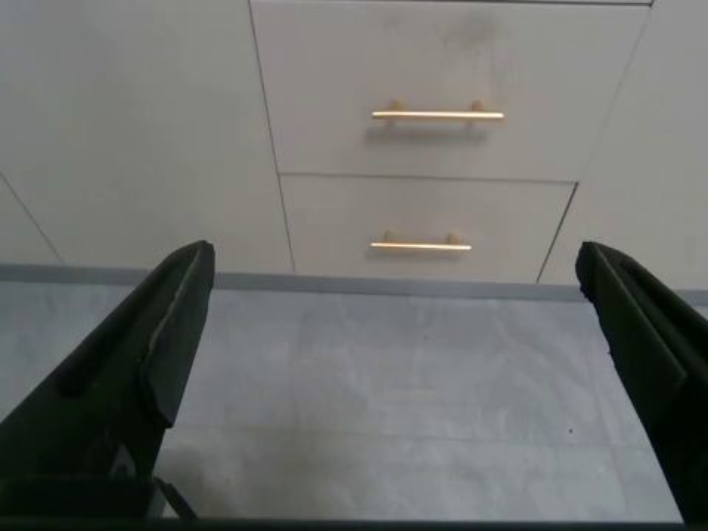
[request] In terms of depth, which comes first from the camera: point (x=558, y=165) or point (x=261, y=279)?
[reply] point (x=558, y=165)
[request] How far from the camera would you say point (x=250, y=157) is (mm)?
[reply] 656 millimeters
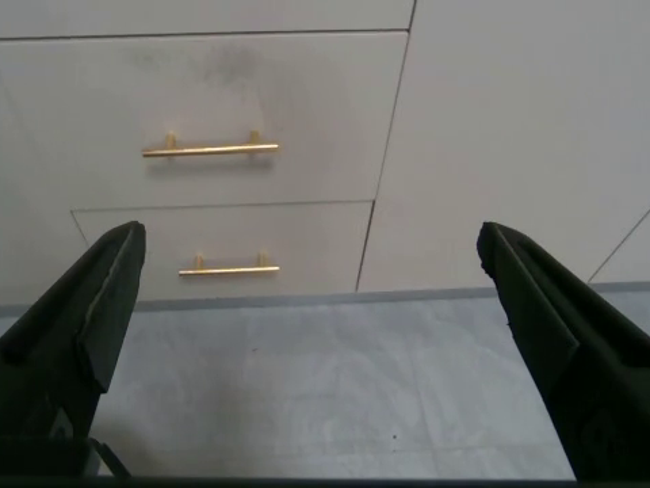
[request] In terms of depth, which comes first from the camera: point (x=221, y=309) or point (x=294, y=217)?
[reply] point (x=294, y=217)
[request] How far from the camera would you say point (x=481, y=405) is (mm)?
[reply] 723 millimeters
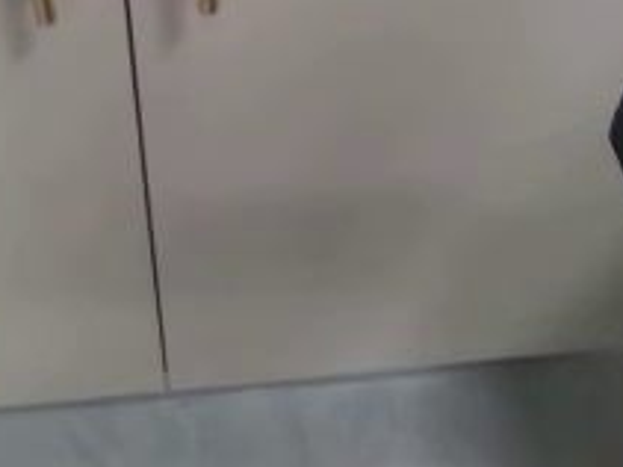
[request] In terms of depth, which comes first from the camera: point (x=488, y=243) or point (x=609, y=421)?
[reply] point (x=488, y=243)
[request] How far from the camera would you say point (x=435, y=370) is (mm)?
[reply] 982 millimeters
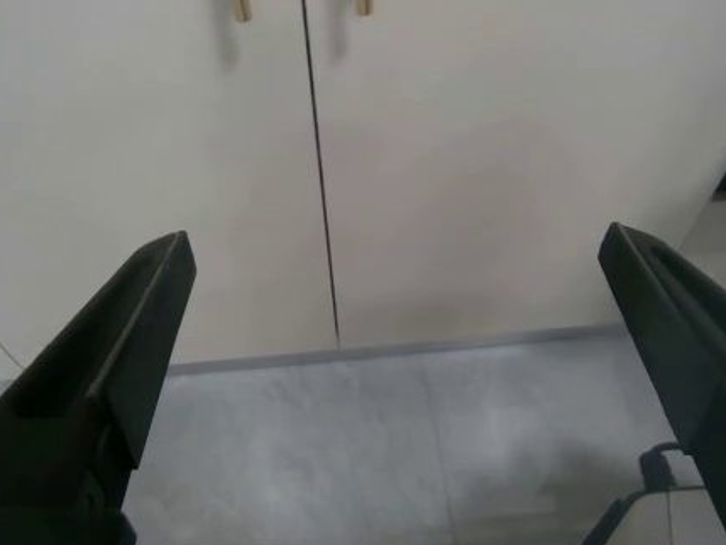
[request] In terms of depth, which comes first from the camera: point (x=566, y=159) or point (x=151, y=528)?
[reply] point (x=566, y=159)
[request] How far from the camera would you say point (x=286, y=183) is (mm)?
[reply] 467 millimeters
